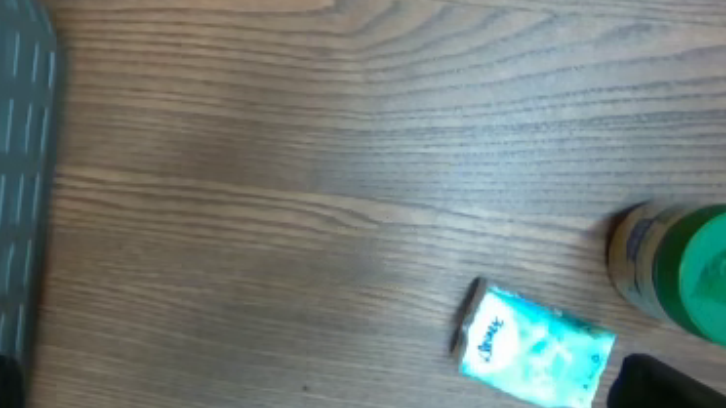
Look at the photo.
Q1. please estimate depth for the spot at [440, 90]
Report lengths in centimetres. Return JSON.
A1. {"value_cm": 38.0}

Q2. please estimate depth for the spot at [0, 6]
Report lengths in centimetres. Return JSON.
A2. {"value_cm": 27.3}

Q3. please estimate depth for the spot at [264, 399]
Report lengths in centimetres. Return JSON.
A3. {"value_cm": 38.9}

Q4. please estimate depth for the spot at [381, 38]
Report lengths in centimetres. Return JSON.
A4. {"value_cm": 37.8}

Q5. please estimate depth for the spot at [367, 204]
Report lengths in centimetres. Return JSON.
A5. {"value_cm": 38.3}

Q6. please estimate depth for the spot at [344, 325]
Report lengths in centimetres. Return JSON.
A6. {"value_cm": 38.6}

